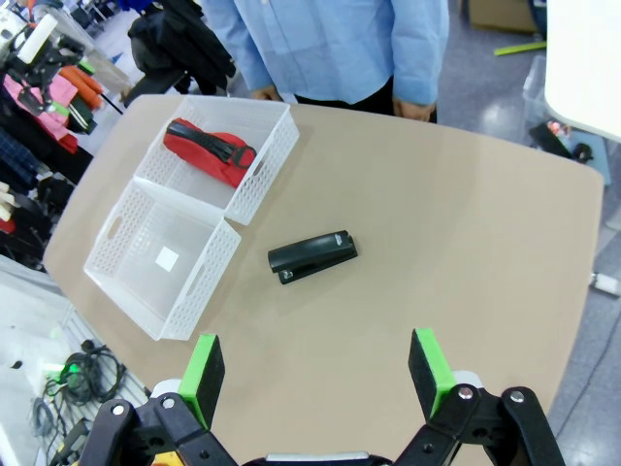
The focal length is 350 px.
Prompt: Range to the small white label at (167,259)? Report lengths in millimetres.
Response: 618 millimetres.

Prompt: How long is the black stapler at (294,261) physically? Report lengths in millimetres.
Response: 112 millimetres.

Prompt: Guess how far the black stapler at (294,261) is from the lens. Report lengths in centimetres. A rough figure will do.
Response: 46 centimetres.

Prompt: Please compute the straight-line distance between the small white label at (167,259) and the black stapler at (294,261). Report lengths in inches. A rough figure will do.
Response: 11 inches.

